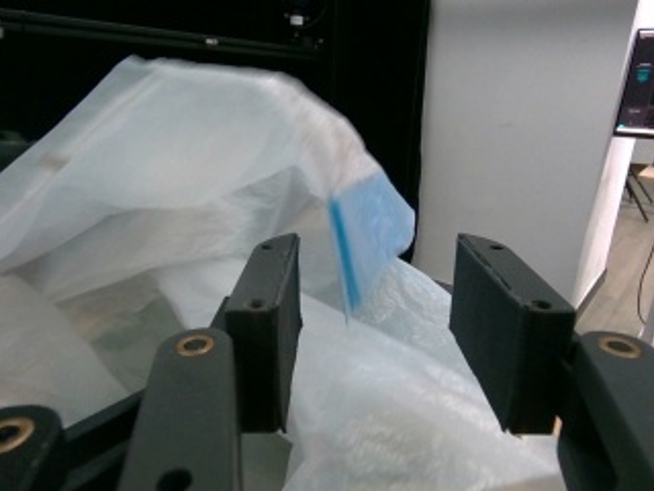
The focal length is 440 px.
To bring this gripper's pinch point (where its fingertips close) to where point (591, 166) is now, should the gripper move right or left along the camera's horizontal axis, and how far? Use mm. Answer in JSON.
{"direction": "right", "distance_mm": 969}

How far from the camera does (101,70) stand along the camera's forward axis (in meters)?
1.079

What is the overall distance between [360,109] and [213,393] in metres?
1.639

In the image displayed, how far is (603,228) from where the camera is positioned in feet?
6.342

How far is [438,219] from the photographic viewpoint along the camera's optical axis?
203.2cm

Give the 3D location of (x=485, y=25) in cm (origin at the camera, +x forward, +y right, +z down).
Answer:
(170.6, 61.8, -85.6)

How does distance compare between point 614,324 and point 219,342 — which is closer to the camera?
point 219,342

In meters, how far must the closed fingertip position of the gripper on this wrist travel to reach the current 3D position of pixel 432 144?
1.957

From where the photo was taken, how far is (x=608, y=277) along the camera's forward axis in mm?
2357

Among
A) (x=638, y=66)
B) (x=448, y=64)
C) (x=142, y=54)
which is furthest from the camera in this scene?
(x=448, y=64)

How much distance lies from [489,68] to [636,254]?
68.31 inches

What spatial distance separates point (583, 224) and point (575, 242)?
0.079 meters

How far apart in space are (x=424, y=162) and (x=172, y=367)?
6.665ft

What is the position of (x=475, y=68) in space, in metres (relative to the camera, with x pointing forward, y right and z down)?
(1.770, 0.599, -0.713)

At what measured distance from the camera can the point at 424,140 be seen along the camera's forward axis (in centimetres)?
197.6

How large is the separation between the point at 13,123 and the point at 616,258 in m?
2.951

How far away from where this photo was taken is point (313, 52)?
148.7 centimetres

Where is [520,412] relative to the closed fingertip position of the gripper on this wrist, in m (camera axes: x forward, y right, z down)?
(-0.029, 0.025, 0.023)

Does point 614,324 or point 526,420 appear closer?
point 526,420

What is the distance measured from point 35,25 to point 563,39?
5.279 feet

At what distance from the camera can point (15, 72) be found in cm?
96.3

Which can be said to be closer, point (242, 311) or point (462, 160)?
point (242, 311)

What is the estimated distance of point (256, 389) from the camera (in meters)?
0.079

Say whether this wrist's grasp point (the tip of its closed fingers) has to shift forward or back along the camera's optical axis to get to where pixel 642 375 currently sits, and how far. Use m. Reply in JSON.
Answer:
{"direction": "back", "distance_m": 0.047}

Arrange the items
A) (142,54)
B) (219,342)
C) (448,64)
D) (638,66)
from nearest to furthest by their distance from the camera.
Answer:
(219,342) < (142,54) < (638,66) < (448,64)

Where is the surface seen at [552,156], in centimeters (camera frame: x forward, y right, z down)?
(168.1, 87.0, -34.2)

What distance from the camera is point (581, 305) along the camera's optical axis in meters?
1.922
